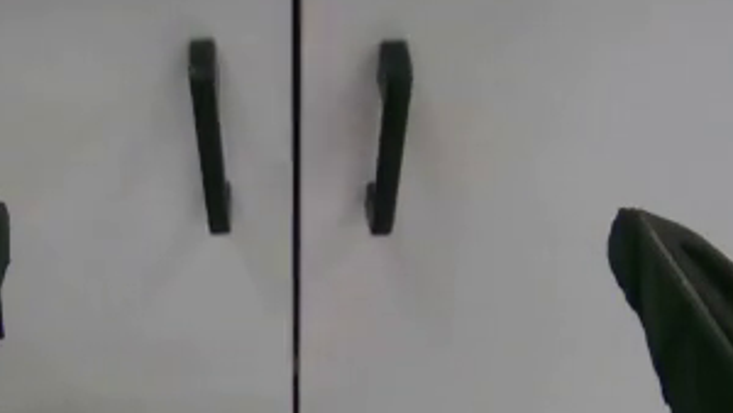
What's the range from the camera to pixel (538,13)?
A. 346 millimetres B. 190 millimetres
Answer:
A. 346 millimetres
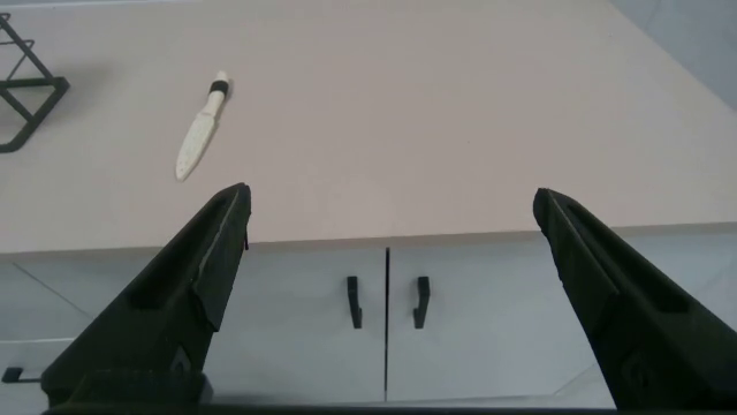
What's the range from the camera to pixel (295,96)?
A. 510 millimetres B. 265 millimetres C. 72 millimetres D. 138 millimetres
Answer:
A. 510 millimetres
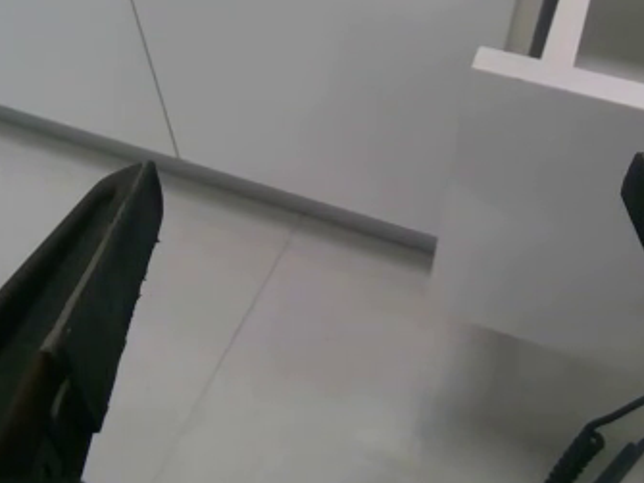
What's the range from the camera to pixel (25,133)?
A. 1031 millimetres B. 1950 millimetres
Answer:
A. 1031 millimetres
